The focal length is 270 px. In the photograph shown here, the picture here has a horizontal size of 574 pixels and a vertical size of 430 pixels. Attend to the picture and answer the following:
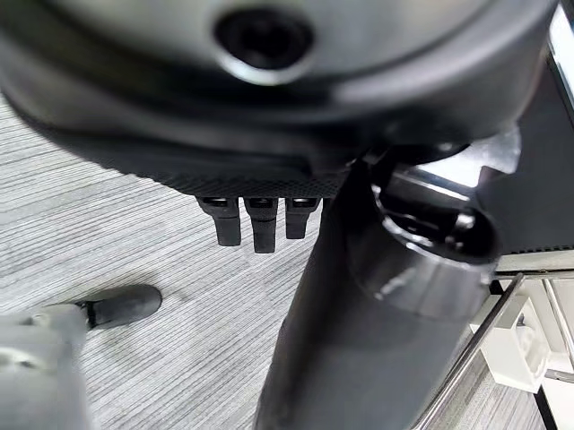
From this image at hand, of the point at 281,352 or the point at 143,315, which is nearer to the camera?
the point at 281,352

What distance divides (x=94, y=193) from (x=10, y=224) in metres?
0.130

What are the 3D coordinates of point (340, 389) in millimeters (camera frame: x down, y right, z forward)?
(41, 10, 67)

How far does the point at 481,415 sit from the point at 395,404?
55.32 inches

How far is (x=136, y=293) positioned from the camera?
499mm

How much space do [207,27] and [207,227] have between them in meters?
0.594

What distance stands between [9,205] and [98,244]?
0.466 ft

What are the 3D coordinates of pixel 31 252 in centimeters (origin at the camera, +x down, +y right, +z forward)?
(4.5, -45.5, 45.6)

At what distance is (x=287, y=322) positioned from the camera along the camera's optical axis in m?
0.082

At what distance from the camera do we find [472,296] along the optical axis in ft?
0.184

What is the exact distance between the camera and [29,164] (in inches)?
18.17

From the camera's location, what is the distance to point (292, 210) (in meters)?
0.131

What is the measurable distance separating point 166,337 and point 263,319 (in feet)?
0.686

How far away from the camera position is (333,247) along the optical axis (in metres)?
0.065

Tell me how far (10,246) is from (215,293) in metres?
0.352

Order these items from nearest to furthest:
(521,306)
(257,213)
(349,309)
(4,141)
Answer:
(349,309)
(257,213)
(4,141)
(521,306)

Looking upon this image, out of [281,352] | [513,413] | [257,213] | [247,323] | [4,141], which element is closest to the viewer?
[281,352]

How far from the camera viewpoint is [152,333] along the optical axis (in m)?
0.535

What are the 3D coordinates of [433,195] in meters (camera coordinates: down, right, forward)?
(-0.007, 0.030, 0.060)

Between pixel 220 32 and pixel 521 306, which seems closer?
pixel 220 32

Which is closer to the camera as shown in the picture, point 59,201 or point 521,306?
point 59,201

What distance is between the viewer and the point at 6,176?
44.6 cm

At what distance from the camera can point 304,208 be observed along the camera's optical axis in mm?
125
